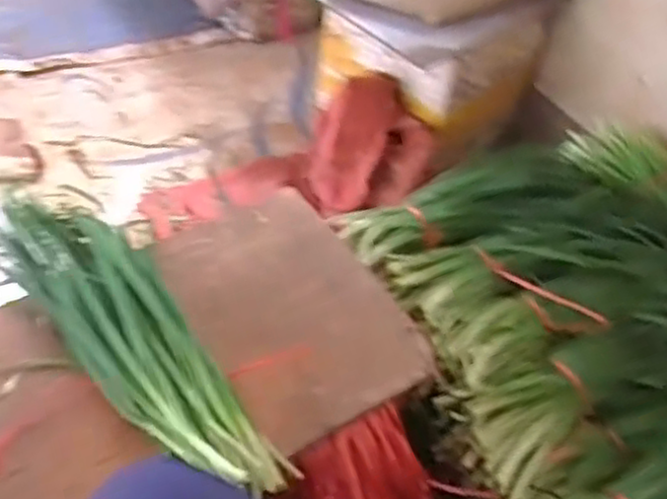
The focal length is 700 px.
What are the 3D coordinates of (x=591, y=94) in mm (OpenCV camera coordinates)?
(492, -301, 1382)

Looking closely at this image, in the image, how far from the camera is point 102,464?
63.3 cm

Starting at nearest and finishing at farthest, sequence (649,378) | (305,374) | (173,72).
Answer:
(305,374) < (649,378) < (173,72)

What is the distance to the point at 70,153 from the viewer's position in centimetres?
141.0

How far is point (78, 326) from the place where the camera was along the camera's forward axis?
0.689 metres

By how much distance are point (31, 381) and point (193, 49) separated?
120.9 centimetres

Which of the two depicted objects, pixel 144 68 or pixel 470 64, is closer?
pixel 470 64

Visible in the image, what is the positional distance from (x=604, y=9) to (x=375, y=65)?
1.380 ft

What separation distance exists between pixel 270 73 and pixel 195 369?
111.0 cm

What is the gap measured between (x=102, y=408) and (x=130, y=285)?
128 millimetres

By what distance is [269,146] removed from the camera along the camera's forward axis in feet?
4.896

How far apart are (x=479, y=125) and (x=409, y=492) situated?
76.5cm

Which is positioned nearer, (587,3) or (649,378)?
(649,378)

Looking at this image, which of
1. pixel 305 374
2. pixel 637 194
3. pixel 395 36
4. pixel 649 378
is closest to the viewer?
pixel 305 374

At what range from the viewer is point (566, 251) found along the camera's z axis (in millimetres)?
957

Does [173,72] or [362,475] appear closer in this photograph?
[362,475]

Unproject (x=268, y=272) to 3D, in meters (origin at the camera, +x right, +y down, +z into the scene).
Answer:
(-0.074, 0.026, 0.789)

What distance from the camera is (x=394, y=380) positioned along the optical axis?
737 millimetres

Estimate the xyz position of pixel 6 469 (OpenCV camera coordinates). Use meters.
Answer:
(-0.288, 0.194, 0.603)

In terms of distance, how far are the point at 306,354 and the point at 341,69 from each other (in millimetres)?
914

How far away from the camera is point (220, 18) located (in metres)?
1.754

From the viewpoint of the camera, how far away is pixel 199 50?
1.695 m

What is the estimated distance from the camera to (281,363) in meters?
0.752
